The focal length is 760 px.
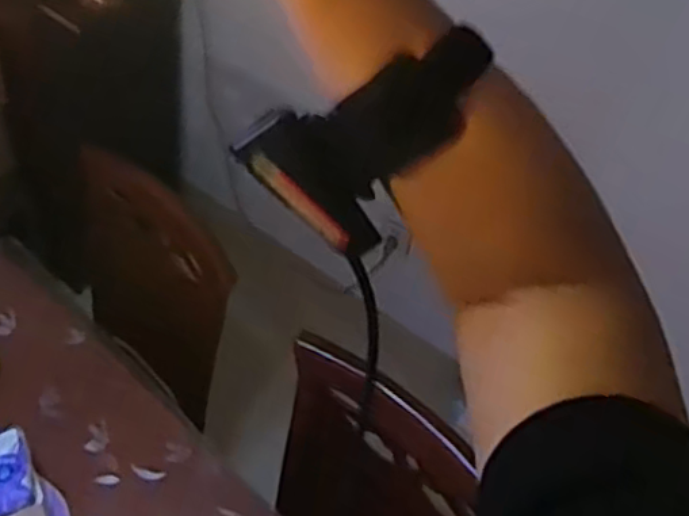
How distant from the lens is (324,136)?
309 mm

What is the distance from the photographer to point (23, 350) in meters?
1.362

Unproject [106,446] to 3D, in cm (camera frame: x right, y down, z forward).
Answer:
(-39.2, 29.8, 125.9)

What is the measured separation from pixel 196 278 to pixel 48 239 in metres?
0.670

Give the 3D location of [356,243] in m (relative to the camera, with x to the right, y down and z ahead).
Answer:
(0.004, -0.008, 0.329)

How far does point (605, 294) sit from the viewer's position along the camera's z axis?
293mm

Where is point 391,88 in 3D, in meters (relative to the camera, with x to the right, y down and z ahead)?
(0.018, -0.067, 0.296)

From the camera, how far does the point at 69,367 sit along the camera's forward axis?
136.7cm

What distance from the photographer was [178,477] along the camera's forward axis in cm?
123.5

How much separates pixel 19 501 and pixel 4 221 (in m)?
1.116

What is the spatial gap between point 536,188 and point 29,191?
179.2cm

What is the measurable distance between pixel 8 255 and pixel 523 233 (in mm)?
1396

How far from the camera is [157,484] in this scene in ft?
4.024

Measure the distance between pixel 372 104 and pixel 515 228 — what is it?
70mm

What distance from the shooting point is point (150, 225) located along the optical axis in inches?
54.41

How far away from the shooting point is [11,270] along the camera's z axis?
1472 mm

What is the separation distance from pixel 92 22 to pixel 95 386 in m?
0.786

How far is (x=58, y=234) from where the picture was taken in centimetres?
179.2
